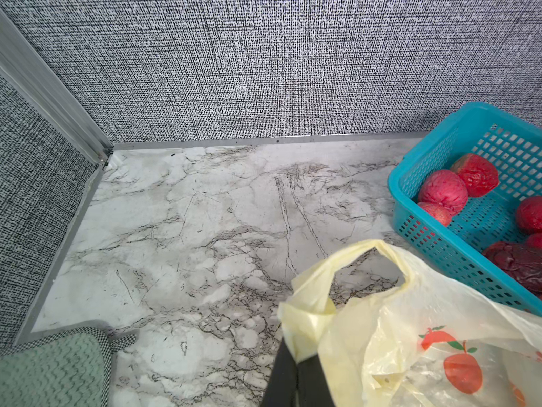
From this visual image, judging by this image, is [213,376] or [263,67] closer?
[213,376]

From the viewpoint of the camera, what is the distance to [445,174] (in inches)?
13.43

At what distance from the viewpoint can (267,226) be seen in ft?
1.22

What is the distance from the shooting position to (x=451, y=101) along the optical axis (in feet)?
1.43

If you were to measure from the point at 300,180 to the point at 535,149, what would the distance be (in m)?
0.37

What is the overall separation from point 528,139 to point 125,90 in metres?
0.67

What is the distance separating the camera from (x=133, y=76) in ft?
1.37

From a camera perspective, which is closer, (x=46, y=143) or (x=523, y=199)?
(x=523, y=199)

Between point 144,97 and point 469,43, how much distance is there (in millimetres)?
579

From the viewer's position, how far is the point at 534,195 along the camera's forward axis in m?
0.33

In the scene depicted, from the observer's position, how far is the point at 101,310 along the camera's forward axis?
32.8 cm

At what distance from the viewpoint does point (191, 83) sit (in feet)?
1.40

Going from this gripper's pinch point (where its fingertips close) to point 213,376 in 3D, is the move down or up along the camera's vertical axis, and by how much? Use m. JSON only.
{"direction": "down", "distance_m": 0.143}

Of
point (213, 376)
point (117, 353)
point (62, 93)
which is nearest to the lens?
point (213, 376)

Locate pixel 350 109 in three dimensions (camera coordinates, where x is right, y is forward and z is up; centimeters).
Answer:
(16.4, 45.4, 18.0)

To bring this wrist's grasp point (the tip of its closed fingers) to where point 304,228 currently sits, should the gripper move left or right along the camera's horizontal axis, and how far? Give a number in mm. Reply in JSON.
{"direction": "right", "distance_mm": 47}

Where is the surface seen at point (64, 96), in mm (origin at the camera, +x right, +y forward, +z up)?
(-350, 428, 171)

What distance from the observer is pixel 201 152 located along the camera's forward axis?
1.523 feet

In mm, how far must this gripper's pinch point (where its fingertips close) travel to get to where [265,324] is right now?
229

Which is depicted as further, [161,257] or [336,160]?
[336,160]

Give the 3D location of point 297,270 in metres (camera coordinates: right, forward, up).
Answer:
(0.041, 0.332, -0.092)

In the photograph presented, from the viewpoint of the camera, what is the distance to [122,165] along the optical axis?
46.1 cm

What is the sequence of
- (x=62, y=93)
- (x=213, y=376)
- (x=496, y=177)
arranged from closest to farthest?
(x=213, y=376)
(x=496, y=177)
(x=62, y=93)

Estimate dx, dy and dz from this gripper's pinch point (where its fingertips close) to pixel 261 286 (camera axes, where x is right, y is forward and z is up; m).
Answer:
(-0.021, 0.231, -0.059)

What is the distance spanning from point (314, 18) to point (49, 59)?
421mm

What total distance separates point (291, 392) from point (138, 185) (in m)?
0.45

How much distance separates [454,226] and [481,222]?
47mm
